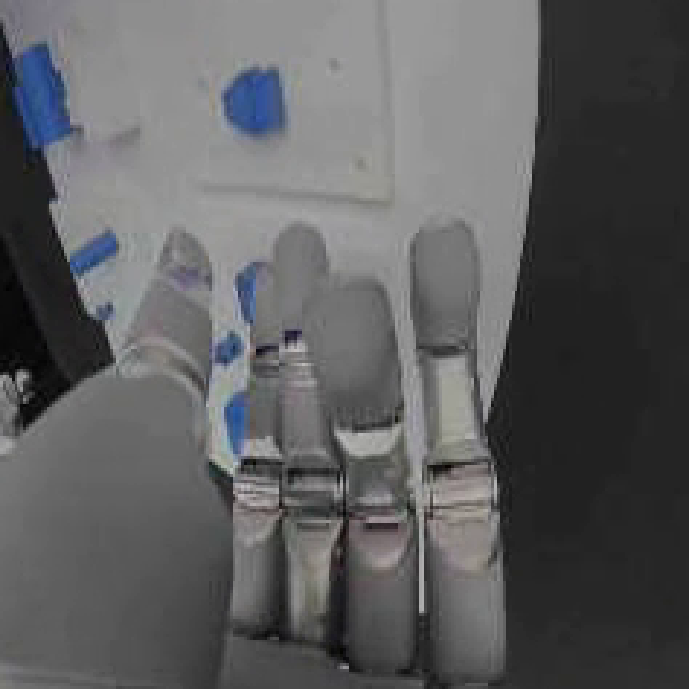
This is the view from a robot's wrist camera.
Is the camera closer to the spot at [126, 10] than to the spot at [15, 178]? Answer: yes
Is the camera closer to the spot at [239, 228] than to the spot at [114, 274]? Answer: yes
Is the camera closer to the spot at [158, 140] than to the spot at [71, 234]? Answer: yes
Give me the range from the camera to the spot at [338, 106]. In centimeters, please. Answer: 13.9
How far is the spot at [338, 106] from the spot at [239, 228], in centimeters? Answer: 8.3
